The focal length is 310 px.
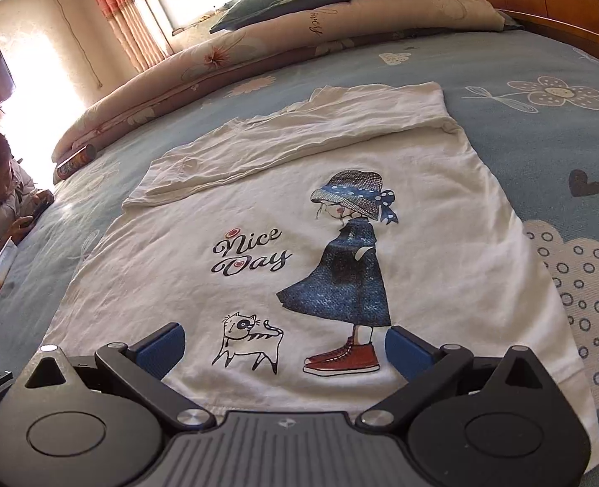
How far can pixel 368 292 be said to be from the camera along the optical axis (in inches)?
7.05

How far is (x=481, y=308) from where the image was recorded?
0.144m

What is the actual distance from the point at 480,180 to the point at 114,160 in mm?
855

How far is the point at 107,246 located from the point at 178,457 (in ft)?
1.239

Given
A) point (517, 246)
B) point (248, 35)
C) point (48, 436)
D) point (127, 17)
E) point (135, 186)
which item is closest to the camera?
point (48, 436)

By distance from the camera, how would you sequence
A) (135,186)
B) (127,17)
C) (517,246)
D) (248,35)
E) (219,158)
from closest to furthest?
(517,246) < (219,158) < (135,186) < (248,35) < (127,17)

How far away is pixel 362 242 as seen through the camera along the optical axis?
0.692 ft

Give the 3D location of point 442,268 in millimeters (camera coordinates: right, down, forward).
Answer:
(85, 14, 172)

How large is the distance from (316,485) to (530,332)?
14.4 cm

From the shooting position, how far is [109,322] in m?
0.243

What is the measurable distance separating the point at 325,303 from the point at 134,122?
1.157 meters

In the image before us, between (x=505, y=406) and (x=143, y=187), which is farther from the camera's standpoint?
(x=143, y=187)

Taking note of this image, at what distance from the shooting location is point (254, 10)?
2.688ft

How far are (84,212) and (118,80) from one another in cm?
248.5

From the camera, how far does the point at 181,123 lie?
69.4 centimetres

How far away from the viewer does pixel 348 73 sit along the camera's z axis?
0.555m

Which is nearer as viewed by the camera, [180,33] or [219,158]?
[219,158]

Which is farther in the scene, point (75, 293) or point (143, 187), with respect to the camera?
point (143, 187)

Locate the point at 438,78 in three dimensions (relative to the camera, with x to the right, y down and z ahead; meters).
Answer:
(0.220, -0.259, 0.405)

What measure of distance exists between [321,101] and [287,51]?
0.536 meters

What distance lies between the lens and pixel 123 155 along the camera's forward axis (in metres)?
0.721

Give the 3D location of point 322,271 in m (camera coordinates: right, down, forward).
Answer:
(0.015, 0.018, 0.205)

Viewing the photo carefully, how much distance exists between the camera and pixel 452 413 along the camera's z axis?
0.173 ft
